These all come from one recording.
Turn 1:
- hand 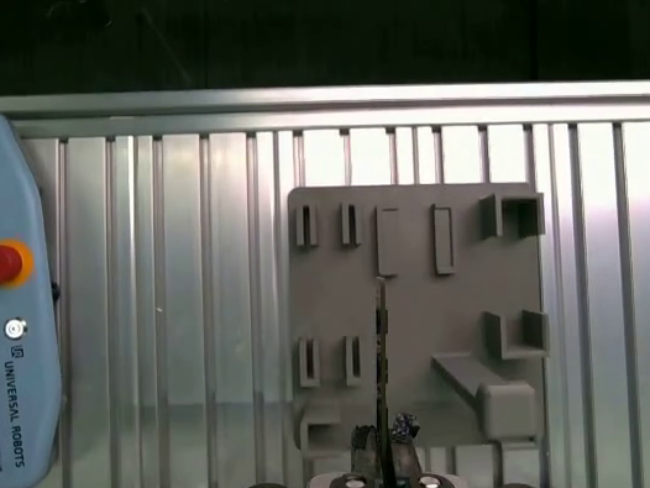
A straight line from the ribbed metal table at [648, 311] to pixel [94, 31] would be 1.362 m long.
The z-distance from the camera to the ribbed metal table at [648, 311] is 0.401 m.
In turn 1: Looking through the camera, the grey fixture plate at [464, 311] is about 0.400 m away.
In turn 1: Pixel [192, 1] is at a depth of 1.263 m.
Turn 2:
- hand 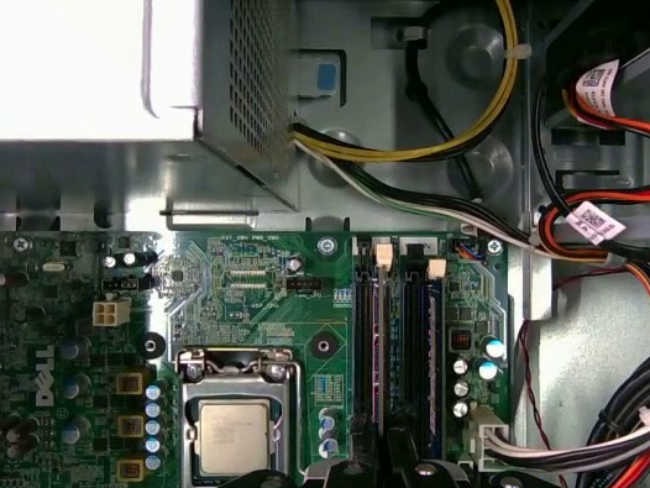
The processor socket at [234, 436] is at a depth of 0.207 m.
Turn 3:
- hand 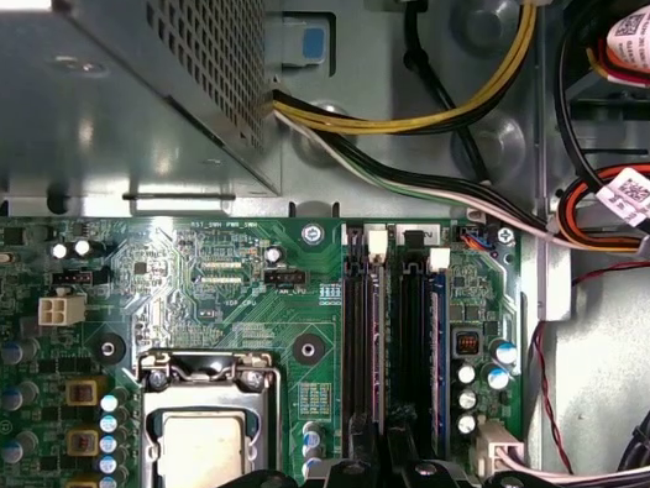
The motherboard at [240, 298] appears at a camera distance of 0.185 m.
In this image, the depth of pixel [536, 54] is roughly 0.188 m.
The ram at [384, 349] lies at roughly 0.164 m from the camera.
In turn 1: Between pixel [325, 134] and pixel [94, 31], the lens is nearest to pixel [325, 134].
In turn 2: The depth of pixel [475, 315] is 0.208 m.
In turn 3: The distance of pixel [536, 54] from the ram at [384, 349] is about 0.130 m.
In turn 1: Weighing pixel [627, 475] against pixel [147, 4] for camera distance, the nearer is pixel [627, 475].
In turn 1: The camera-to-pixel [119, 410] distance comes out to 0.410 m.
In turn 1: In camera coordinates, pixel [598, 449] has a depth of 0.399 m.
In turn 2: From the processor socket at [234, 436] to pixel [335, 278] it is 0.079 m.
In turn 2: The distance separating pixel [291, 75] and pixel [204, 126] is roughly 0.124 m.
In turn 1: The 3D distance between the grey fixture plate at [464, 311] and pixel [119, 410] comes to 0.296 m.
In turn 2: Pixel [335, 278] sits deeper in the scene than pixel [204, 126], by 0.138 m.
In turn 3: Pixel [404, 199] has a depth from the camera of 0.188 m.
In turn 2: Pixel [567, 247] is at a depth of 0.190 m.
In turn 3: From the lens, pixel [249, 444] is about 0.179 m away.
